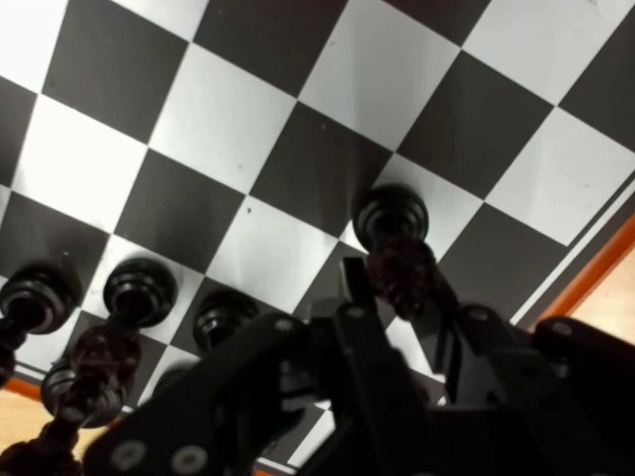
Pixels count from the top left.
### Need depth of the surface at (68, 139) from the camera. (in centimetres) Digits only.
17.3

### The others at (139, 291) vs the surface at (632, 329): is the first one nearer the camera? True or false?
True

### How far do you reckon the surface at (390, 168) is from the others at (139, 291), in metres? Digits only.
0.106

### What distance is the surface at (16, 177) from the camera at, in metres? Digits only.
0.179

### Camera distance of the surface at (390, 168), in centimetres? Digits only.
17.8

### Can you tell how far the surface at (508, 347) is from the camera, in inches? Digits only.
4.3

